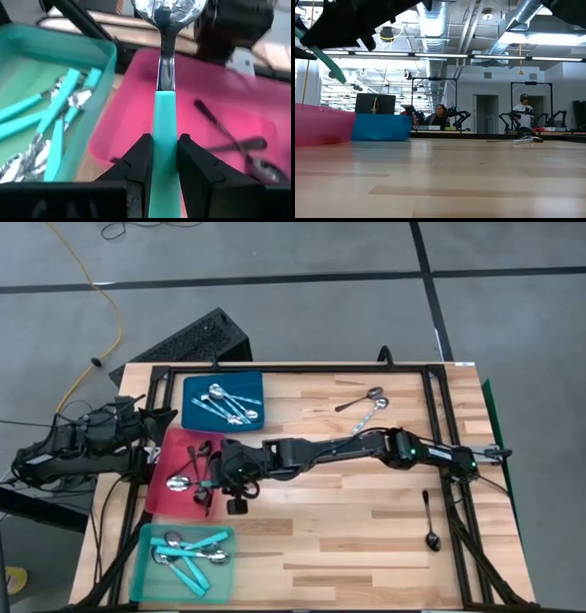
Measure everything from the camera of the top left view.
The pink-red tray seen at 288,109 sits 29.6 cm from the camera.
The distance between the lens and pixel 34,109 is 29.9 cm.
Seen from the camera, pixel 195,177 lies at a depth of 7.1 cm.
